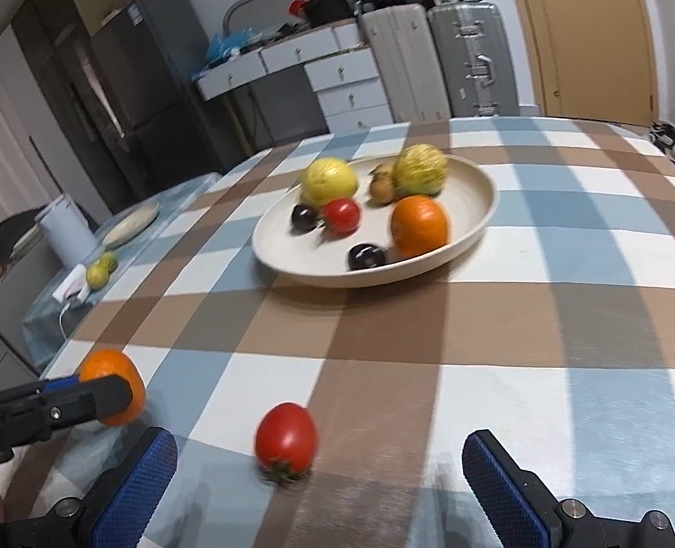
Question: depth of the surface at column 203, row 403
Report lengths in cm. Round it. Digits only.
Answer: 19

Question: depth of the surface at column 572, row 253
Report lengths in cm. Round it. Digits only.
Answer: 21

Question: depth of the surface at column 459, row 326
Report lengths in cm. Round it. Digits only.
Answer: 19

Question: depth of the surface at column 258, row 42
Report lengths in cm. Round it. Digits only.
Answer: 172

